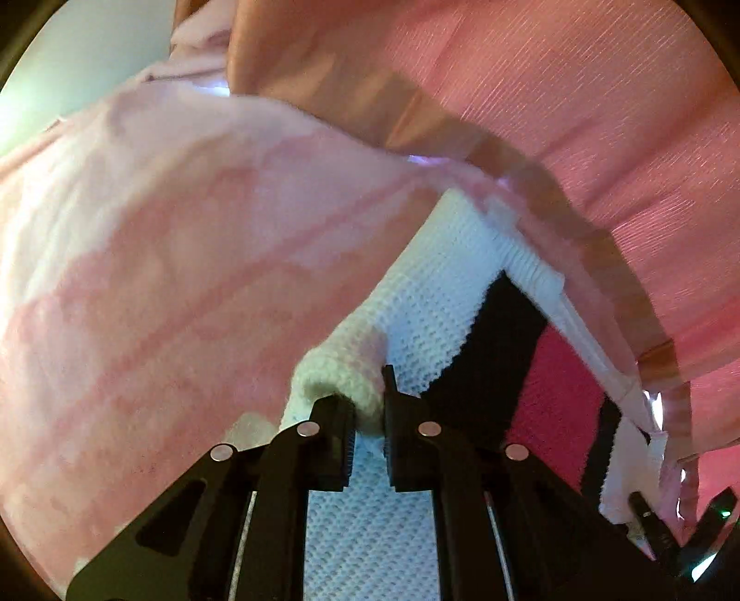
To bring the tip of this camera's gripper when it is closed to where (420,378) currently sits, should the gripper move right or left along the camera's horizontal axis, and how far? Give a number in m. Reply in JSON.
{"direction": "right", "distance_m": 0.025}

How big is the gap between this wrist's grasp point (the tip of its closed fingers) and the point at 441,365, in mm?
37

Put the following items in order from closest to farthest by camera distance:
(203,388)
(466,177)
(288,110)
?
(203,388), (288,110), (466,177)

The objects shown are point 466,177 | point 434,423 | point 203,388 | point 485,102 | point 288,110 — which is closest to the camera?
point 434,423

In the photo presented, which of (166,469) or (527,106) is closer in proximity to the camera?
(166,469)

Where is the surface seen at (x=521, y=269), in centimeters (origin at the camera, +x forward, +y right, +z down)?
(21.2, 12.8, -2.6)

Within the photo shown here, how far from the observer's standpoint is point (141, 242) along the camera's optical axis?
0.410 feet

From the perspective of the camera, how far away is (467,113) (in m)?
0.178

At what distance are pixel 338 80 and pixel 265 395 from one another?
23.6cm

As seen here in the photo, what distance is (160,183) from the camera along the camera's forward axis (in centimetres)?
14.3

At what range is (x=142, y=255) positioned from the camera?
0.405 feet

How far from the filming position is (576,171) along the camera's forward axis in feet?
0.563

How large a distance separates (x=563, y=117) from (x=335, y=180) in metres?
0.184

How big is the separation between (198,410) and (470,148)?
27.1cm

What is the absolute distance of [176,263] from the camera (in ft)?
0.428

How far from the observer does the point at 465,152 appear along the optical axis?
0.725ft

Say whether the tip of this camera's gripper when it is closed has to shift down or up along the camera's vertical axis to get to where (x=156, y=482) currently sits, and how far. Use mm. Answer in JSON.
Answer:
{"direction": "down", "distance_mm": 49}

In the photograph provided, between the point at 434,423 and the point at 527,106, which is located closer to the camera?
the point at 434,423

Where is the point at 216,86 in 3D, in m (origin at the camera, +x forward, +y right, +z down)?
(0.191, -0.150, -0.211)

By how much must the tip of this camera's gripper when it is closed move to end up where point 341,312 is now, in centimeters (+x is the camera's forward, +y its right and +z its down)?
(2.6, -1.5, -2.9)

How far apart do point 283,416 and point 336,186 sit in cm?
15.6

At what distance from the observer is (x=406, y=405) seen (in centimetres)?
8.7

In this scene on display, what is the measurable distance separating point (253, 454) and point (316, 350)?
44 millimetres

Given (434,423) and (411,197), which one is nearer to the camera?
(434,423)

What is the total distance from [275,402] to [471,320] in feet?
0.363

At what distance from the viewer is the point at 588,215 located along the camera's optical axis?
20.1cm

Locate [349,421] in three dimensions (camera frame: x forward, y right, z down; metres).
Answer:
(0.084, -0.006, 0.038)
